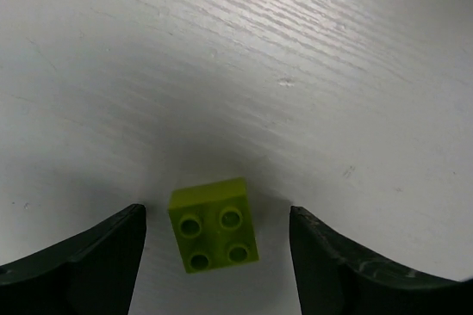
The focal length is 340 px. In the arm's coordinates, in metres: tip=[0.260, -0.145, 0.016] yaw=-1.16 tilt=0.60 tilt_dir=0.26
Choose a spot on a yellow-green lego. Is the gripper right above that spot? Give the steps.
Yellow-green lego: pixel (210, 217)
Going straight down, the gripper lands at: (215, 213)
Gap right in the image ~ -0.002 m
Gap up in the image ~ 0.005 m
Image right, in the arm's axes = (cos(yaw), sin(yaw)) = (cos(-1.16), sin(-1.16)) = (0.399, -0.917)
Image up, in the arm's axes = (-sin(yaw), cos(yaw)) = (0.917, 0.399)
Move = gap right * image right + gap up * image up = -0.002 * (0.399, -0.917) + 0.005 * (0.917, 0.399) = (0.004, 0.004) m
Target = tip + move = (0.260, -0.145) + (0.004, 0.004) = (0.264, -0.141) m
Distance to move = sqrt(0.004**2 + 0.004**2) = 0.006 m
Lined up (within 0.02 m)? 0.006 < 0.02, so yes
